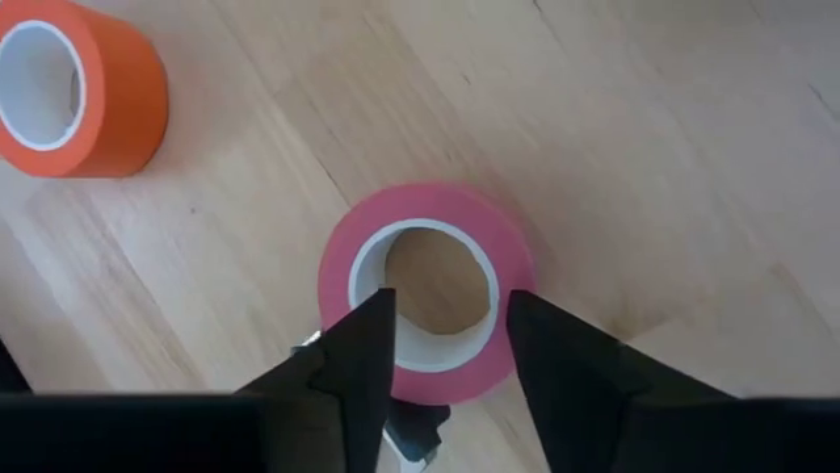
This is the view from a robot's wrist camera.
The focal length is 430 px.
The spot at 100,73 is 1.6 centimetres above the table.
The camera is 12.3 centimetres above the table.
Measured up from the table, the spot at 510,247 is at 1.6 centimetres.
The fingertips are 1.8 centimetres off the table.
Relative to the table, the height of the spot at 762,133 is 0.0 centimetres.
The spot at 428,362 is 1.9 centimetres above the table.
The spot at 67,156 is 1.7 centimetres above the table.
